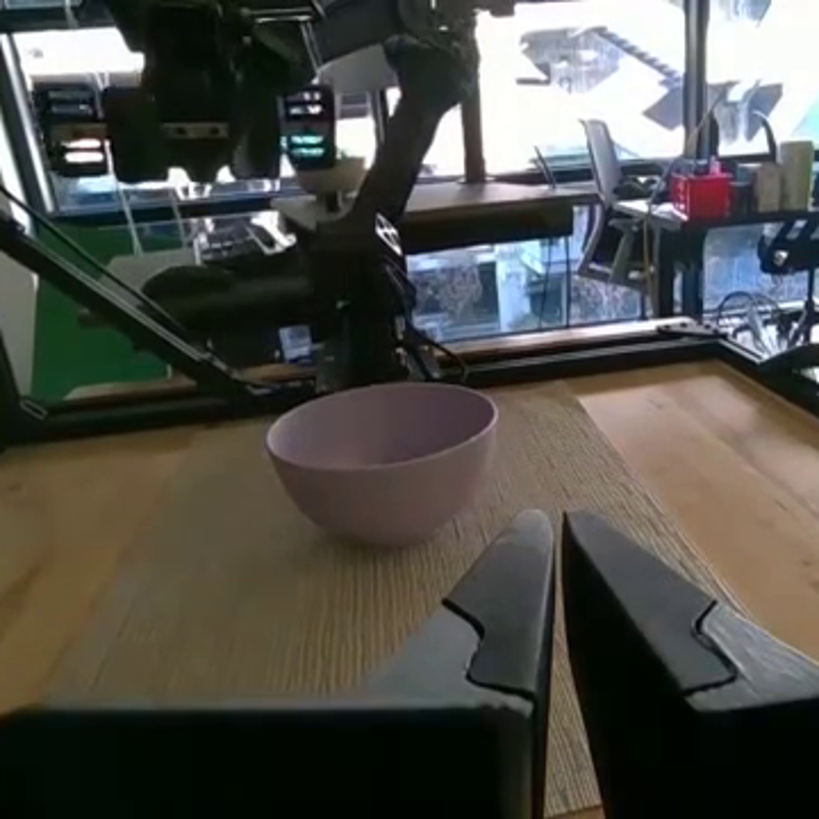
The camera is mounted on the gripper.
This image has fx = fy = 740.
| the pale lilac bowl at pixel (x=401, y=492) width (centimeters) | 13 |
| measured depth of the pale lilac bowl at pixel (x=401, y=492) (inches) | 17 |
